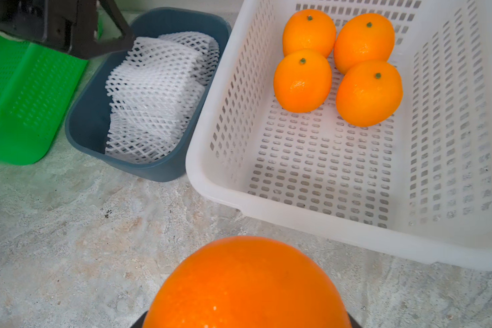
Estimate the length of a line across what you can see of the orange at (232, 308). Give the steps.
Actual size ≈ 6.4 cm
Edge pixels: (150, 308), (344, 308)
Size in the image = 344 - 150 = 194 px
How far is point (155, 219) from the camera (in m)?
0.302
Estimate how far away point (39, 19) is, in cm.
16.1
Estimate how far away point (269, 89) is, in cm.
34.0
